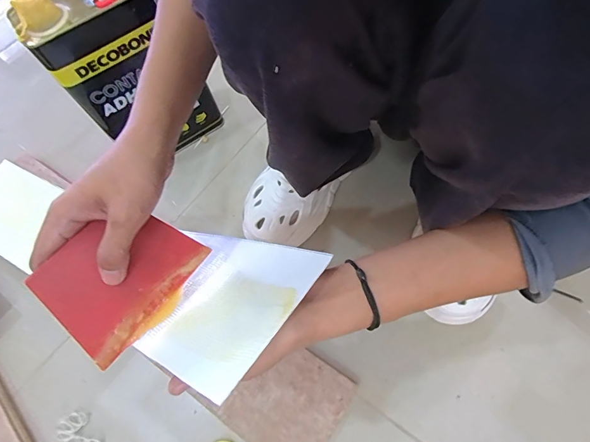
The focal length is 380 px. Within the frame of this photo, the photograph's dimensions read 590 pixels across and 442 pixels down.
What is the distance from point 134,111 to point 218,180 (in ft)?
1.05

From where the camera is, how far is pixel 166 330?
303mm

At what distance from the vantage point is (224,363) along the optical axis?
24.6 centimetres

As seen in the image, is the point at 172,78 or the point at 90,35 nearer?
the point at 172,78

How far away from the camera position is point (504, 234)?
259 mm

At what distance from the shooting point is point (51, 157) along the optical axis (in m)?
0.68

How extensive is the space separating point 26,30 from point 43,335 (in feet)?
1.26

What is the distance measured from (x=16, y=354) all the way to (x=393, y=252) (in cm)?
52.7

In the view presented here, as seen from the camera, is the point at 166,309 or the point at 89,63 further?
the point at 89,63

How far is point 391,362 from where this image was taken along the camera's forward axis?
463mm

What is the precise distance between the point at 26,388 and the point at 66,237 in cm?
35.2

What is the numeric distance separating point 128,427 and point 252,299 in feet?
1.03

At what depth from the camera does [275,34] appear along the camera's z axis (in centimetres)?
17.8

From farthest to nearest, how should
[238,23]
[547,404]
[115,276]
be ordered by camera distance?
1. [547,404]
2. [115,276]
3. [238,23]

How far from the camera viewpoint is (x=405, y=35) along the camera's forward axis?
214mm

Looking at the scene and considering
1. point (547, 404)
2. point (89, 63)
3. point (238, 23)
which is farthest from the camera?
point (89, 63)

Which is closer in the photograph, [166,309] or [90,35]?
[166,309]

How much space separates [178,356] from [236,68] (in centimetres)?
19.5

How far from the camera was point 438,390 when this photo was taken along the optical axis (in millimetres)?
445

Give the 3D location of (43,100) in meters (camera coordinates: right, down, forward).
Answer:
(-0.486, -0.234, 0.766)

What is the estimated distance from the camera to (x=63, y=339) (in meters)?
0.53

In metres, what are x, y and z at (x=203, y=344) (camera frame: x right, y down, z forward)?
(-0.063, 0.086, 0.271)

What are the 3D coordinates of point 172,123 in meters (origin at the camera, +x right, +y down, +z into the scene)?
(-0.095, -0.076, 0.302)
